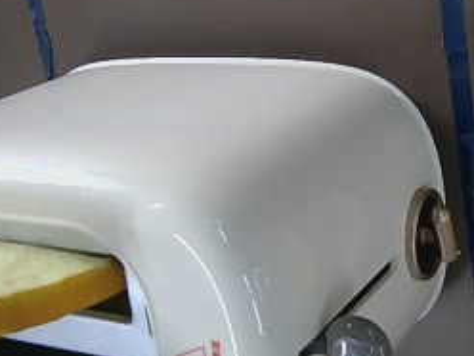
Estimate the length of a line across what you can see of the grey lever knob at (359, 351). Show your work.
Actual size: about 2.1 cm
Endpoints: (327, 351), (390, 351)
Apparent size = 390 - 327 = 63 px
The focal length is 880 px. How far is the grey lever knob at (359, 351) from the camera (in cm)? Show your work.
Distance = focal length * actual size / apparent size = 880 * 2.1 / 63 = 29.3 cm
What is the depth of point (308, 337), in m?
0.296
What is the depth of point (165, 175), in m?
0.289
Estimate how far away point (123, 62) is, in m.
0.477
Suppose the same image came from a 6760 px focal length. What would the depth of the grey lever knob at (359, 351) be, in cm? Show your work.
Distance = focal length * actual size / apparent size = 6760 * 2.1 / 63 = 225.3 cm
